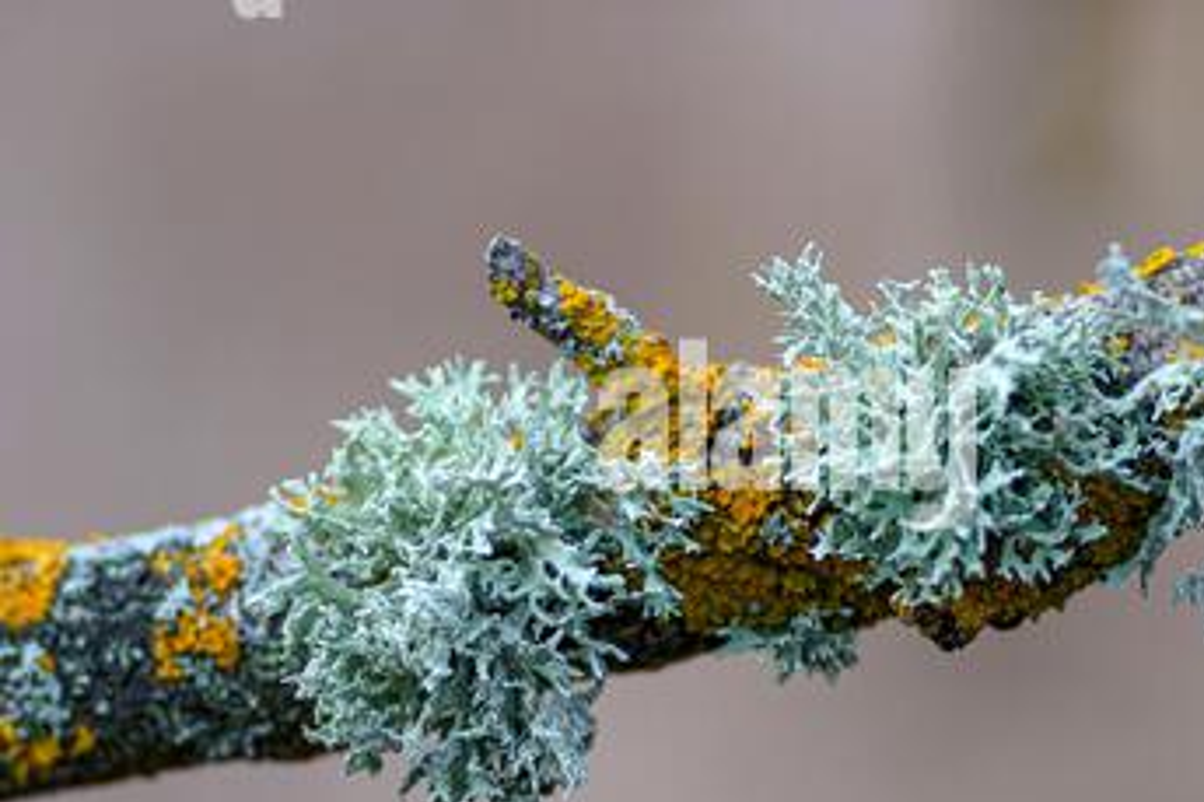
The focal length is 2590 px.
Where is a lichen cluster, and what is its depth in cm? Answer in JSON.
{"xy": [470, 586], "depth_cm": 21.1}
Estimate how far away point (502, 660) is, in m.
0.21
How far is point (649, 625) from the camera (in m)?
0.22
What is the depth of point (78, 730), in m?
0.24
